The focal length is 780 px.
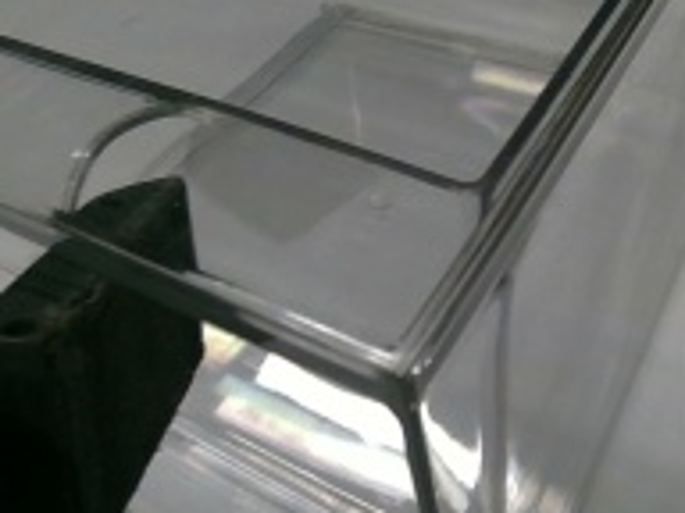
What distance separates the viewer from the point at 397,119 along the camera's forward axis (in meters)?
0.25

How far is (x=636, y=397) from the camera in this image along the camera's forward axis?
0.17 m

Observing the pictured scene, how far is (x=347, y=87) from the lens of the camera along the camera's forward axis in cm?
26.5

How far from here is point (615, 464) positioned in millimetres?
160

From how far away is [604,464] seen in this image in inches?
6.30

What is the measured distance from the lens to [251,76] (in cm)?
27.4

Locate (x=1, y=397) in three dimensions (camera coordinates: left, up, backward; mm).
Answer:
(28, -12, -68)

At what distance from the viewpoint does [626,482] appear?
0.516 feet

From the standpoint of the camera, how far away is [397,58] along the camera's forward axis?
27.3 centimetres

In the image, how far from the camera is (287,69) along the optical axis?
0.28 metres
